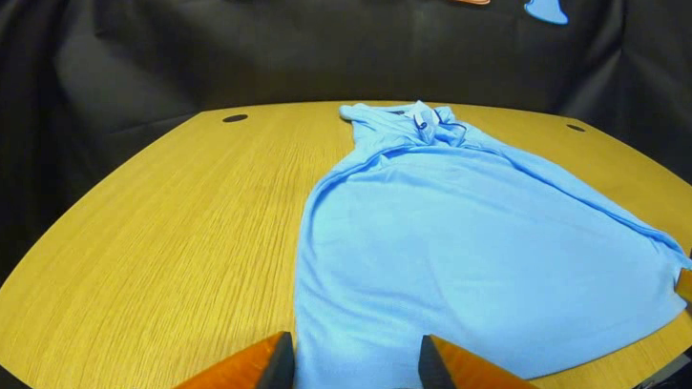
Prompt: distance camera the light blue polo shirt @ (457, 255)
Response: 20.9 centimetres

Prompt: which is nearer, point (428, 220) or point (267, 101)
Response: point (428, 220)

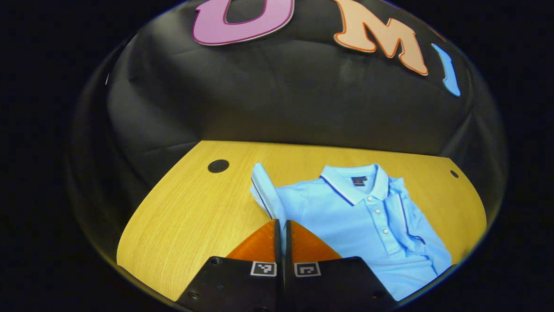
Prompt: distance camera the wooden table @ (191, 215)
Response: 19.9 centimetres

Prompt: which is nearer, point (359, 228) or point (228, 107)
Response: point (359, 228)

